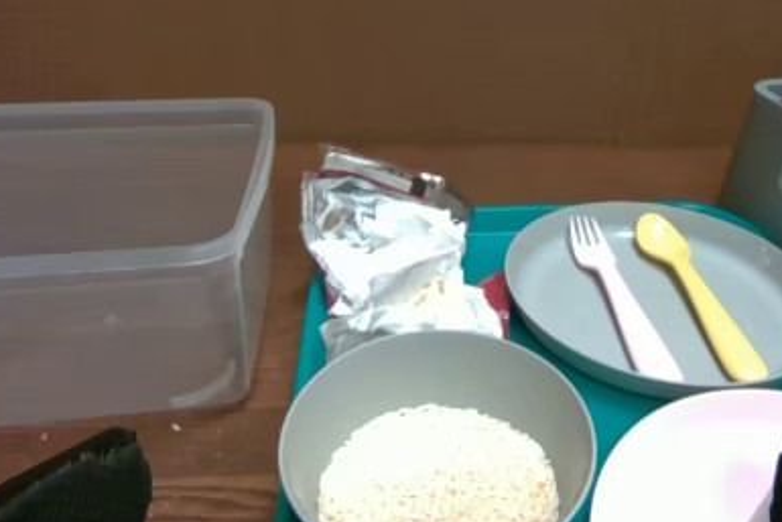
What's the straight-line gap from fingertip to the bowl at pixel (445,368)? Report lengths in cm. 21.0 cm
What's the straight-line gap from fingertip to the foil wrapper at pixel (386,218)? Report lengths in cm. 29.8 cm
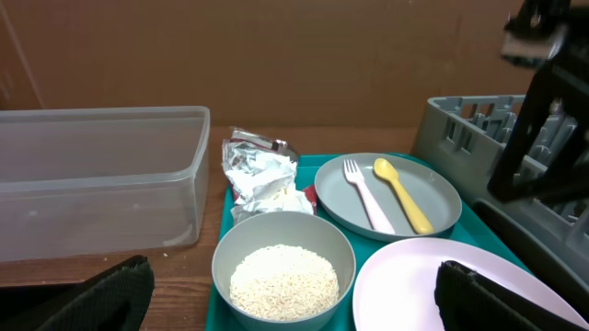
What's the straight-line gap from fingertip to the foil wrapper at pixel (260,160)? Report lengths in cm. 29.8 cm
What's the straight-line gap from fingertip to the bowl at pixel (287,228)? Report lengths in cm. 21.0 cm
